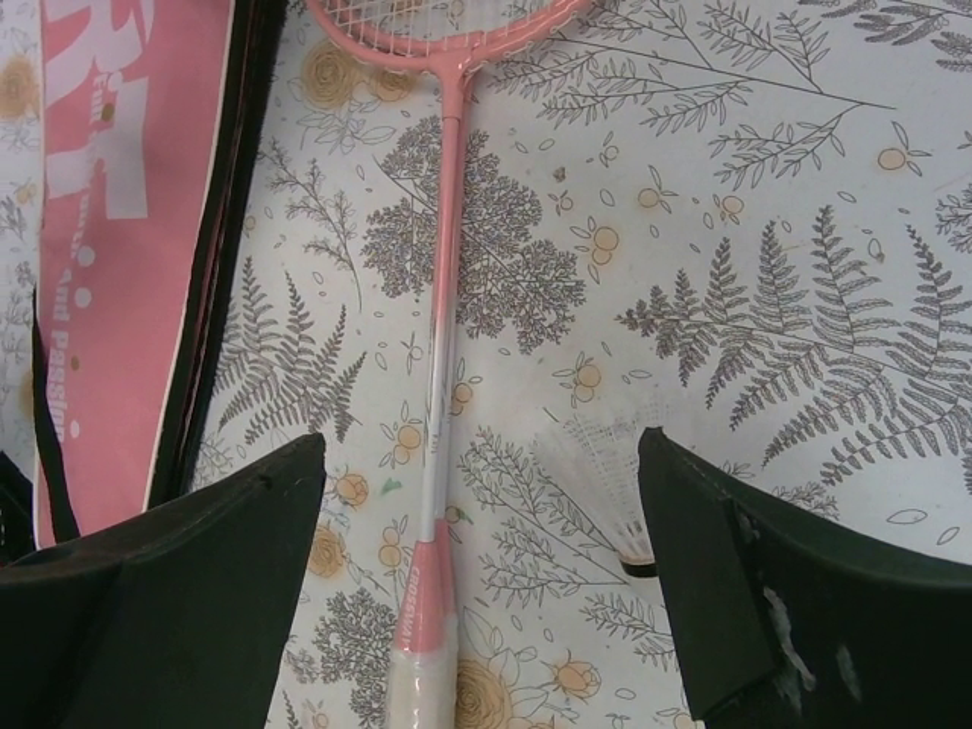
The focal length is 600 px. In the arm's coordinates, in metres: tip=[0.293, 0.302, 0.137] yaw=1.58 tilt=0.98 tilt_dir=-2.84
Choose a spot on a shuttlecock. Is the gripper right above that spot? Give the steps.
Shuttlecock: pixel (605, 482)
Where the gripper would land: (593, 426)
Error right in the image: about 0.005 m
Error up in the image: about -0.024 m
Image right, in the arm's axes = (cos(yaw), sin(yaw)) = (cos(1.58), sin(1.58)) = (-0.009, 1.000)
Image up, in the arm's axes = (-sin(yaw), cos(yaw)) = (-1.000, -0.009)
Move = error right * image right + error up * image up = 0.005 * (-0.009, 1.000) + (-0.024) * (-1.000, -0.009) = (0.024, 0.005) m
New position = tip + move = (0.293, 0.302) + (0.024, 0.005) = (0.317, 0.307) m
Distance to move = sqrt(0.024^2 + 0.005^2) = 0.025 m
Lined up (within 0.02 m)? 0.025 >= 0.02, so no
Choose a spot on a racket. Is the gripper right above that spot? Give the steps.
Racket: pixel (450, 228)
Where the gripper would land: (593, 426)
Error right in the image: about -0.056 m
Error up in the image: about 0.087 m
Image right, in the arm's axes = (cos(yaw), sin(yaw)) = (cos(1.58), sin(1.58)) = (-0.009, 1.000)
Image up, in the arm's axes = (-sin(yaw), cos(yaw)) = (-1.000, -0.009)
Move = error right * image right + error up * image up = -0.056 * (-0.009, 1.000) + 0.087 * (-1.000, -0.009) = (-0.086, -0.057) m
New position = tip + move = (0.293, 0.302) + (-0.086, -0.057) = (0.207, 0.245) m
Distance to move = sqrt((-0.086)^2 + (-0.057)^2) = 0.103 m
Lined up (within 0.02 m)? 0.103 >= 0.02, so no
